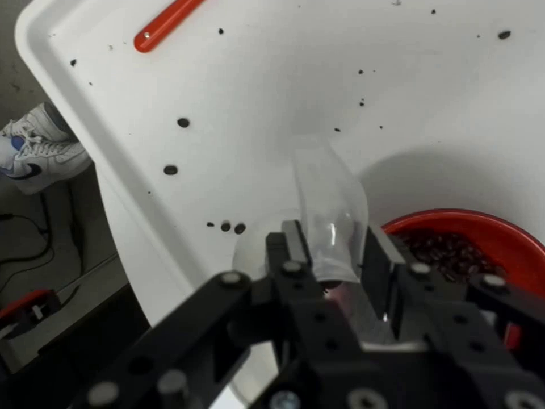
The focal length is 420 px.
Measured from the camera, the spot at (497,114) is thirteen inches away.
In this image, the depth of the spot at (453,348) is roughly four inches.
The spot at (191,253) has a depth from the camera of sixteen inches.
